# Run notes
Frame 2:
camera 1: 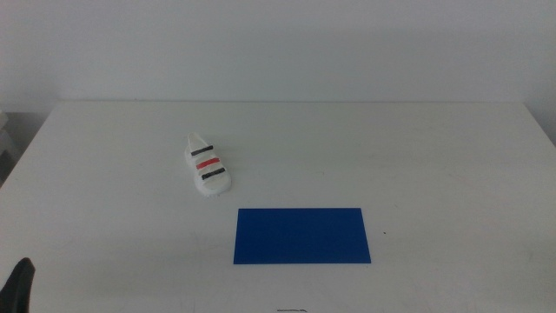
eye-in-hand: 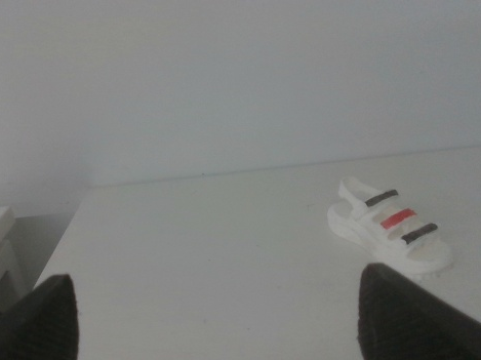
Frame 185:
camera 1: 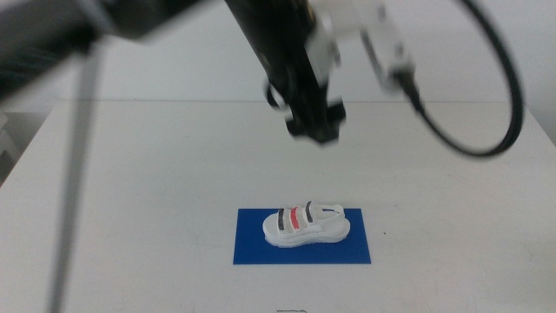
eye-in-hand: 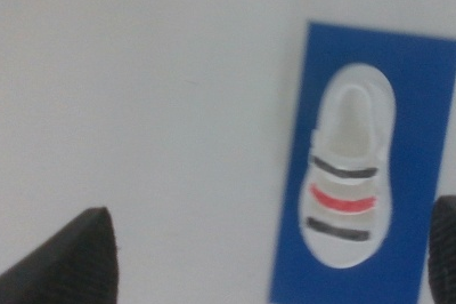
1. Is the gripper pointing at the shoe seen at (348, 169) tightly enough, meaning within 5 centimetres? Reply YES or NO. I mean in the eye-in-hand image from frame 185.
NO
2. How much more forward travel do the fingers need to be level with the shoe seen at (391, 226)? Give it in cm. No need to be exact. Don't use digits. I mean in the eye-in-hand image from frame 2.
twenty-seven centimetres
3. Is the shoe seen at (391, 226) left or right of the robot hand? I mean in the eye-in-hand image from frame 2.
right
